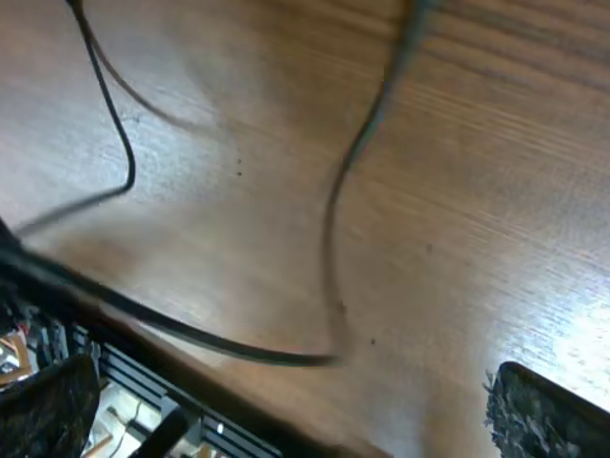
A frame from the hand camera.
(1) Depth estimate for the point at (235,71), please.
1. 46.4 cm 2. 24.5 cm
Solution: 2
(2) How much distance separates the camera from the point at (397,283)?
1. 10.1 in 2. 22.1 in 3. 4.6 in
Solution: 1
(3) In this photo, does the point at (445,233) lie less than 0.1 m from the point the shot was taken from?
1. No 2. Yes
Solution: 1
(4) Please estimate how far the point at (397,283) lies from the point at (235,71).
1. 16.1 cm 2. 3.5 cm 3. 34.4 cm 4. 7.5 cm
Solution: 1
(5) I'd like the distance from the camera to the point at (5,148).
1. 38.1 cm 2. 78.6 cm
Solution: 1
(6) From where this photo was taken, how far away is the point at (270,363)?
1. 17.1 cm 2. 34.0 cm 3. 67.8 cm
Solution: 2
